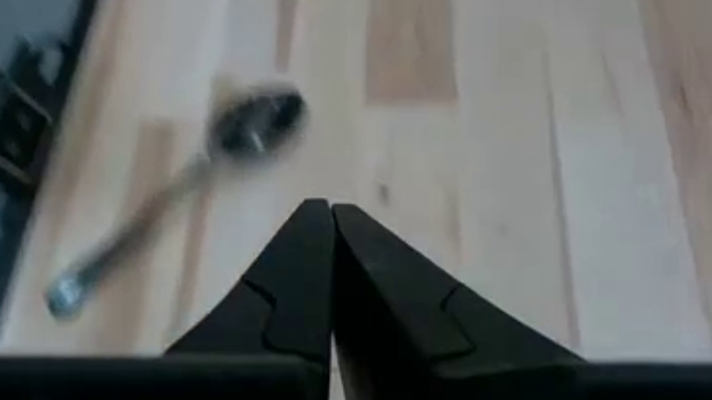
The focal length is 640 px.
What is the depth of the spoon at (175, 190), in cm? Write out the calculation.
Physical size ≈ 16.5 cm
Endpoints: (46, 294), (297, 93)
Apparent size = √((297 − 46)² + (294 − 93)²) = 322 px
Distance = focal length × physical size / apparent size = 640 × 16.5 / 322 = 32.8 cm
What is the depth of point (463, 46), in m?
0.33
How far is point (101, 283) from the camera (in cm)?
32.2
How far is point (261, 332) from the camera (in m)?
0.06
